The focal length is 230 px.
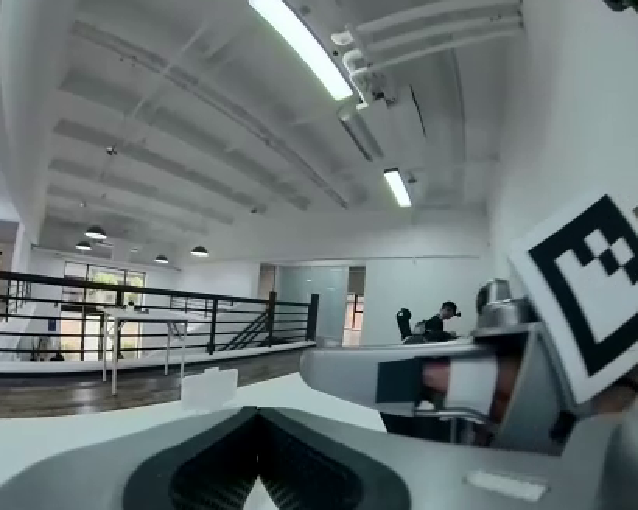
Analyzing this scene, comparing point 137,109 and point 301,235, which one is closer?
point 137,109

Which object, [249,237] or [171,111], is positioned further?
[249,237]

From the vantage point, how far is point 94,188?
10.519ft

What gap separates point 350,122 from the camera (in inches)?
90.86

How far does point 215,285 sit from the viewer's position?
14.200 ft

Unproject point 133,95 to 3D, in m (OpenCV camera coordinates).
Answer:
(-2.065, -2.101, 2.077)

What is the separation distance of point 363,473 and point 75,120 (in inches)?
170.39

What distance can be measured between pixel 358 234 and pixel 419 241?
1.155 m

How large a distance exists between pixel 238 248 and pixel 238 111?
2.911 metres

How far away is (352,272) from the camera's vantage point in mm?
4817

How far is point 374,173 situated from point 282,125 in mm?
1804

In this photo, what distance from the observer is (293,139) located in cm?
332.4

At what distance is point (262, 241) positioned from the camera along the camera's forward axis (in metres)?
4.966

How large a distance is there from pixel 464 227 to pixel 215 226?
16.732ft

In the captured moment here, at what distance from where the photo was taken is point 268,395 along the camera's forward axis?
46.9cm

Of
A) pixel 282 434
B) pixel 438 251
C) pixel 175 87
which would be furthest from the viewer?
pixel 438 251

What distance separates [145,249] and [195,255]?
1.113m

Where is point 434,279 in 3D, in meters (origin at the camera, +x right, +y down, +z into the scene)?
(2.105, 0.383, 4.270)

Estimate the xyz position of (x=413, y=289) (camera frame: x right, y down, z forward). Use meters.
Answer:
(1.728, 0.596, 4.327)

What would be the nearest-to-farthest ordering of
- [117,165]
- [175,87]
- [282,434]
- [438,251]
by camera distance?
[282,434] → [175,87] → [117,165] → [438,251]

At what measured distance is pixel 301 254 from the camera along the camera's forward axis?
4867 mm

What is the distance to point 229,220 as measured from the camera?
506.2 centimetres
